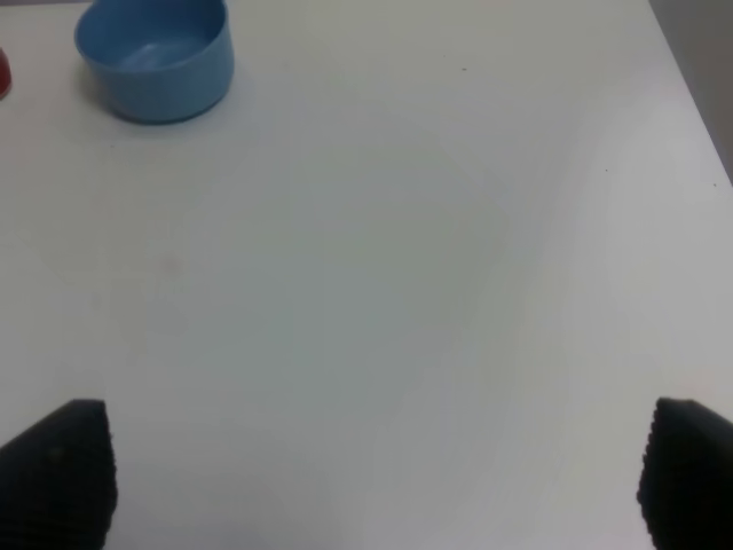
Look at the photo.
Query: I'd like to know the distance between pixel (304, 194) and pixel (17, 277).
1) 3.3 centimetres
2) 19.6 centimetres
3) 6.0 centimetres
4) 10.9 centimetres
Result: 2
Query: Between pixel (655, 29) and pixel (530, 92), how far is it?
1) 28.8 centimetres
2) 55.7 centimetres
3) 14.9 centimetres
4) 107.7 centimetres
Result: 3
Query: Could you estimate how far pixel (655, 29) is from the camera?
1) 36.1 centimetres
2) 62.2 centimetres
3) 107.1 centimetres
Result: 2
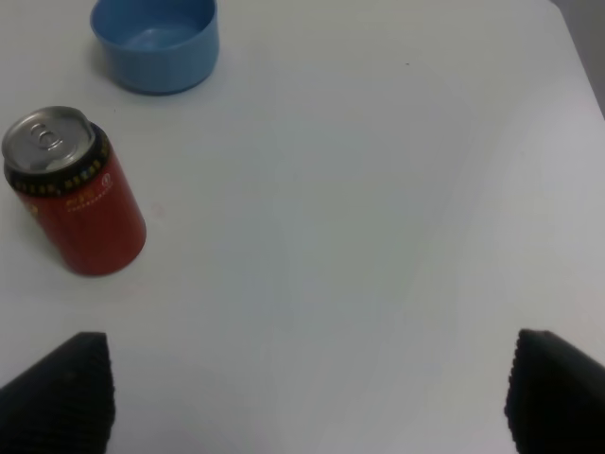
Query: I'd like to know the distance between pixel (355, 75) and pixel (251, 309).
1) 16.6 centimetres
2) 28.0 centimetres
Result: 2
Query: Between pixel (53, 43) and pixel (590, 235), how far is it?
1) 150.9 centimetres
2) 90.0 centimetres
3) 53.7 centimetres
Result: 3
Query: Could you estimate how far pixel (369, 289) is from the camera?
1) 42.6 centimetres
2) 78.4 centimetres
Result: 1
